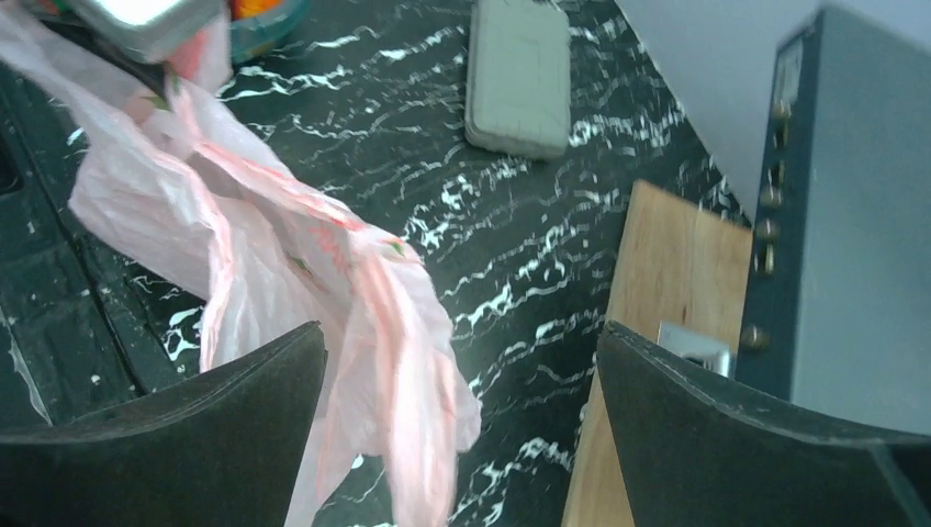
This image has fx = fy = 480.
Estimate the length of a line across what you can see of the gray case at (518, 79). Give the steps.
Physical size: about 12.5 cm
Edges: (468, 79), (569, 79)
Apparent size = 569 - 468 = 101 px
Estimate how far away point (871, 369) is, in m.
0.241
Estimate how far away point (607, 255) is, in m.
0.582
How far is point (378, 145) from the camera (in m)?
0.534
